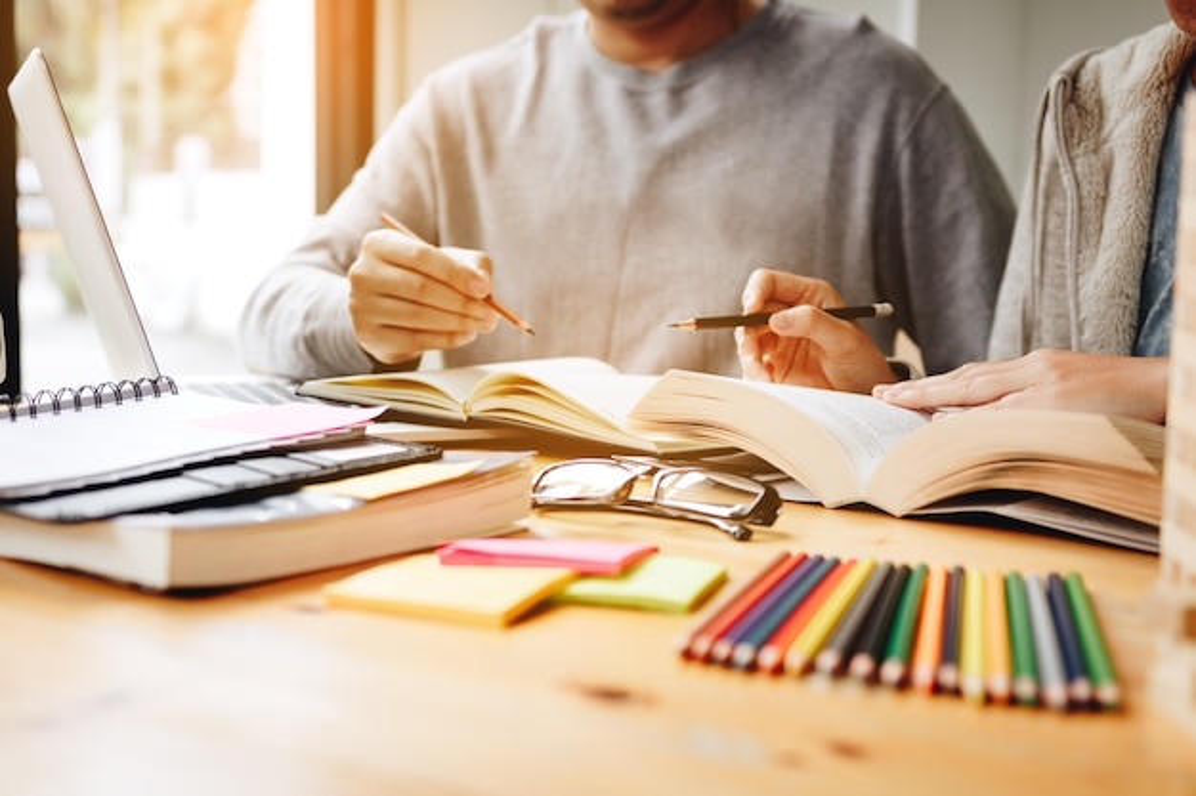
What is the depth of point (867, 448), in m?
0.71
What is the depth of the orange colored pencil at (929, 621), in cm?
44.3
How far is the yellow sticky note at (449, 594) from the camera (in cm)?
51.2
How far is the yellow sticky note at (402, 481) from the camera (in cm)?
60.9
